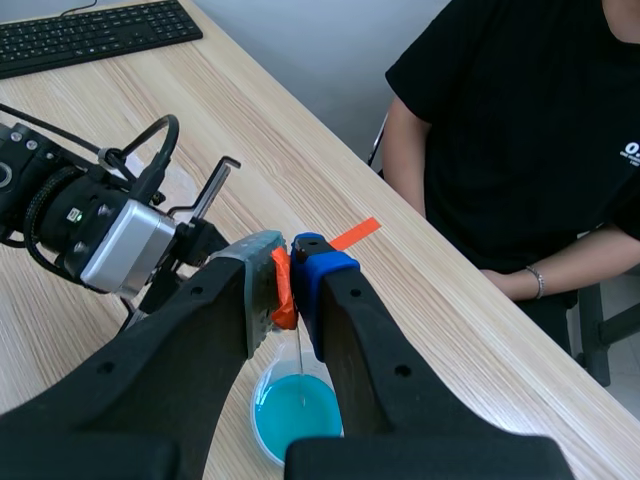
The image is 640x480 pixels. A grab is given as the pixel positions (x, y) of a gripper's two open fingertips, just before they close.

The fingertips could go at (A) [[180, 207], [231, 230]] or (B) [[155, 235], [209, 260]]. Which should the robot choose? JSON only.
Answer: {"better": "A", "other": "blocked"}

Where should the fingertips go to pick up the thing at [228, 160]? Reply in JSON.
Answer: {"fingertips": [[182, 194], [240, 228]]}

